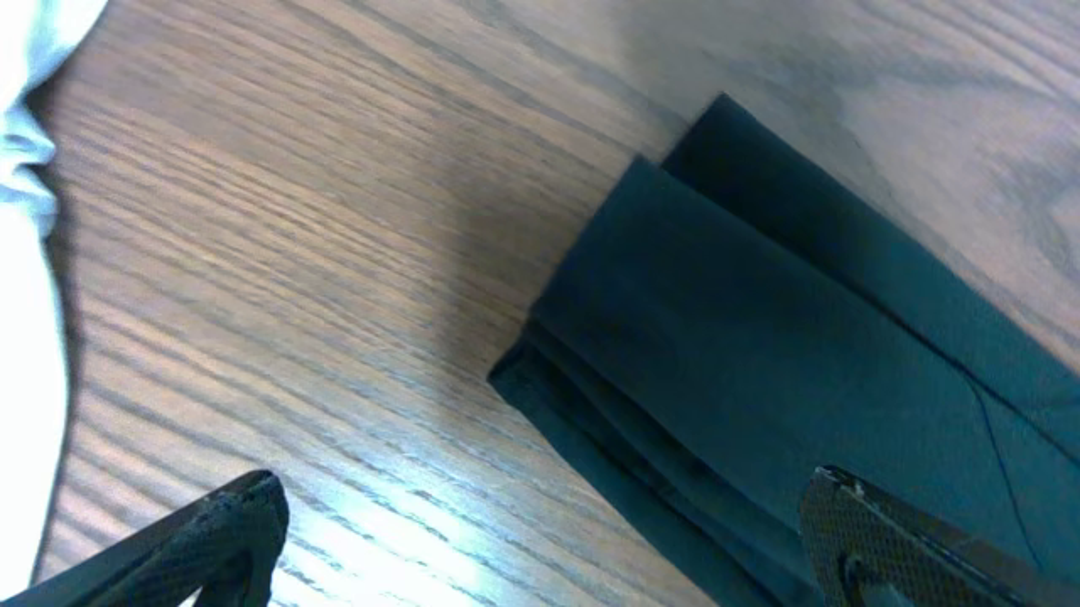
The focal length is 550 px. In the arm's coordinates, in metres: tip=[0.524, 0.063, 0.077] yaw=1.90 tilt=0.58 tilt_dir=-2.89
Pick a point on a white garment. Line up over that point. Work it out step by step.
White garment: pixel (31, 457)
Spot straight below the gripper: (526, 438)
Offset right in the image ≈ -0.154 m
Offset up in the image ≈ -0.006 m
Image right, in the arm's axes = (cos(yaw), sin(yaw)) = (cos(1.90), sin(1.90)) = (-0.323, 0.946)
Image up, in the arm's axes = (-sin(yaw), cos(yaw)) = (-0.946, -0.323)
Move = offset right * image right + offset up * image up = -0.154 * (-0.323, 0.946) + (-0.006) * (-0.946, -0.323) = (0.055, -0.144) m
New position = tip + move = (0.524, 0.063) + (0.055, -0.144) = (0.579, -0.081) m
Length of the move = sqrt(0.055^2 + (-0.144)^2) = 0.154 m
Lined up to begin with (within 0.02 m)? 0.154 >= 0.02, so no
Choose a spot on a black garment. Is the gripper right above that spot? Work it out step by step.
Black garment: pixel (755, 346)
Spot straight below the gripper: (526, 438)
Offset right in the image ≈ 0.076 m
Offset up in the image ≈ 0.031 m
Image right, in the arm's axes = (cos(yaw), sin(yaw)) = (cos(1.90), sin(1.90)) = (-0.323, 0.946)
Image up, in the arm's axes = (-sin(yaw), cos(yaw)) = (-0.946, -0.323)
Move = offset right * image right + offset up * image up = 0.076 * (-0.323, 0.946) + 0.031 * (-0.946, -0.323) = (-0.054, 0.062) m
New position = tip + move = (0.524, 0.063) + (-0.054, 0.062) = (0.470, 0.125) m
Length of the move = sqrt((-0.054)^2 + 0.062^2) = 0.082 m
Lined up (within 0.02 m)? 0.082 >= 0.02, so no
